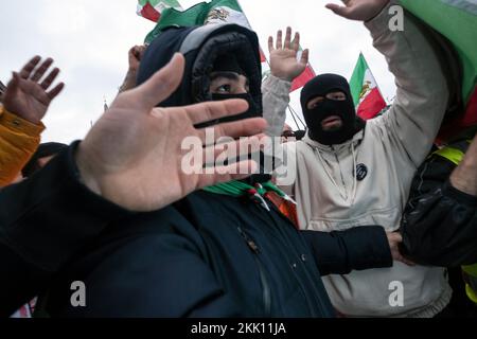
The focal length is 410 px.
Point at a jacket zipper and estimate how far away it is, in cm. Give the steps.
Pixel: (261, 272)
Edge pixels: (240, 227), (270, 315)
Apparent span = sqrt((270 - 240)**2 + (315 - 227)**2) = 93 px
Actual span ~ 17.0 cm
Depth = focal length * actual span / apparent span = 410 * 17.0 / 93 = 74.9 cm
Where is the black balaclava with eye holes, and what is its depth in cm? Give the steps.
Pixel: (330, 109)
Edge pixels: (318, 75), (341, 143)
Apparent span = sqrt((341 - 318)**2 + (143 - 75)**2) = 72 px
Actual span ~ 30.4 cm
Depth = focal length * actual span / apparent span = 410 * 30.4 / 72 = 173.1 cm
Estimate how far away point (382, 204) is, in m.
1.44
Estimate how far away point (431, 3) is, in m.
1.12
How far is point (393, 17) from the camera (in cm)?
123.5
